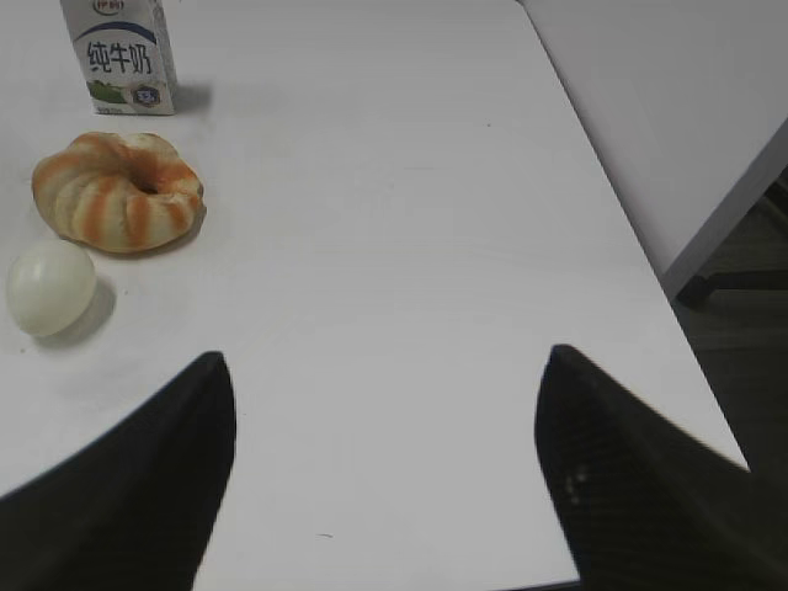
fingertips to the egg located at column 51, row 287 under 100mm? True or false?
False.
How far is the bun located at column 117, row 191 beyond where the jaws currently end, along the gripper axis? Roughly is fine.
That'd be 30cm.
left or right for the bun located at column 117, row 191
Hmm, left.
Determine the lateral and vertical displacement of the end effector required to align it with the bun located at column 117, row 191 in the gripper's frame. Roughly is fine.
It's 18cm to the left and 5cm down.
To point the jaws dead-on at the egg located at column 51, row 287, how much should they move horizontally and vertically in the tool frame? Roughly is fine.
Move 19cm to the left and 8cm down.
